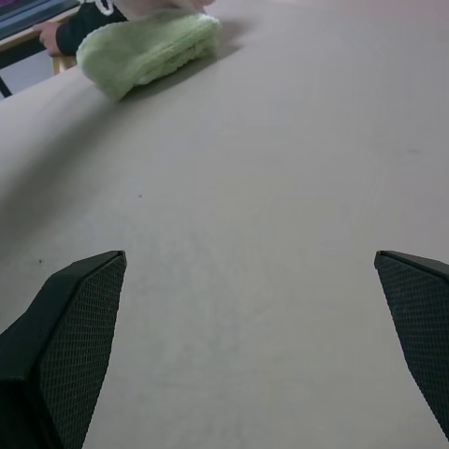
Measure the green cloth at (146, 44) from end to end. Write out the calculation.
Actual size ≈ 17.1 cm
Edge pixels: (86, 75), (206, 15)
Size in the image = √((206 - 86)² + (75 - 15)²) = 134 px
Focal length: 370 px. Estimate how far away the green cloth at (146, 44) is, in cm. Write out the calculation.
Depth = focal length · actual size / size in the image = 370 · 17.1 / 134 = 47.2 cm
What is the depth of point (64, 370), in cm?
6.3
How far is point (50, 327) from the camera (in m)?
0.06
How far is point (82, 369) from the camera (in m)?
0.07
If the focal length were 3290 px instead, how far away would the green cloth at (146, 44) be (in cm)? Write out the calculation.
Depth = focal length · actual size / size in the image = 3290 · 17.1 / 134 = 419.8 cm
